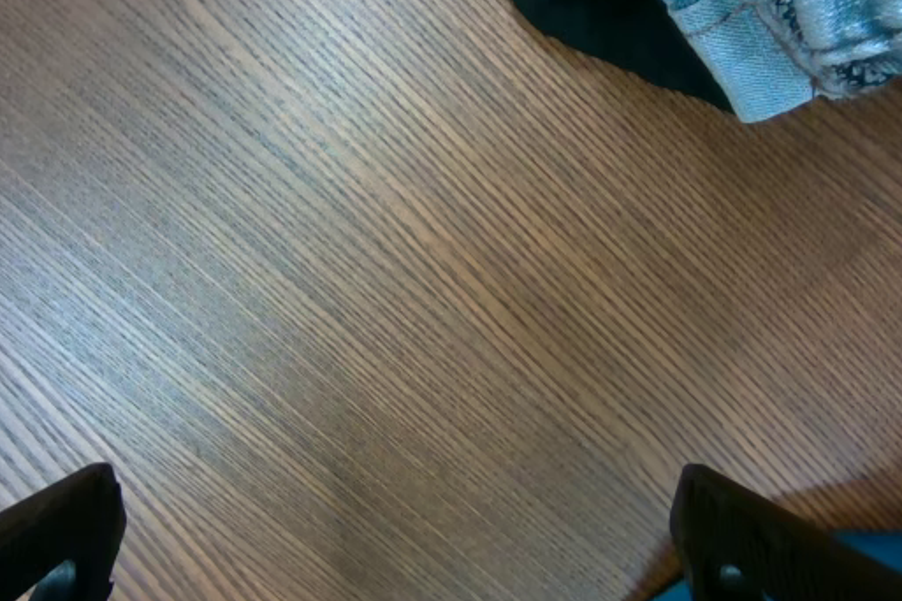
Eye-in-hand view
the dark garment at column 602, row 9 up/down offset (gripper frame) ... 73 mm up
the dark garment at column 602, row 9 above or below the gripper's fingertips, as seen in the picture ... above
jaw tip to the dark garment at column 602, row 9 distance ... 135 mm
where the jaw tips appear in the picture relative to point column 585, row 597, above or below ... above
